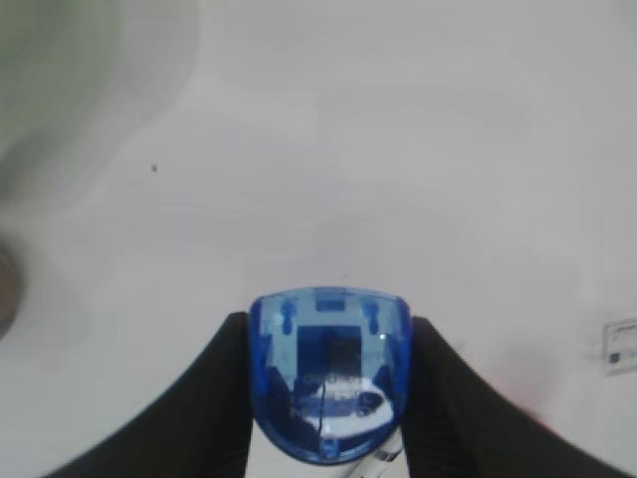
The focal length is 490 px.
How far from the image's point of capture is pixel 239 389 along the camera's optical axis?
0.094m

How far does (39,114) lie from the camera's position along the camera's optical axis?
0.692ft

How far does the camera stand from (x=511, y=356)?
10.39 inches

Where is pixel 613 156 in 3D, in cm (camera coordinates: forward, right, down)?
(24.5, 14.6, -3.2)

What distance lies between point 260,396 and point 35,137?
0.538ft

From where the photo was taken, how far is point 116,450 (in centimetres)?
6.7

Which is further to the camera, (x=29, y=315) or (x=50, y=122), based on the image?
(x=29, y=315)

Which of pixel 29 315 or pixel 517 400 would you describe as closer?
pixel 29 315

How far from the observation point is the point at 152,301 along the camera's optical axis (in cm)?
24.0

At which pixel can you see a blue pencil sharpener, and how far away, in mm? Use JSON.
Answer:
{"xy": [328, 378], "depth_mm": 108}

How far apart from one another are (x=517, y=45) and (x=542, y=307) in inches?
5.23

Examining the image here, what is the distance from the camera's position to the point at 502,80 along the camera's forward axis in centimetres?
23.2

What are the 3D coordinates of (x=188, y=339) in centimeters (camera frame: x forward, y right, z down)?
(24.6, -6.5, 5.8)

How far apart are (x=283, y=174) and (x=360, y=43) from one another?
0.227 ft

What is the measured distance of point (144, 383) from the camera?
0.248 meters

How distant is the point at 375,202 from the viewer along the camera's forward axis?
0.239 metres

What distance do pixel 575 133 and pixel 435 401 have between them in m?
0.201

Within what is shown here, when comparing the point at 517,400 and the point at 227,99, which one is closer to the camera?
the point at 227,99
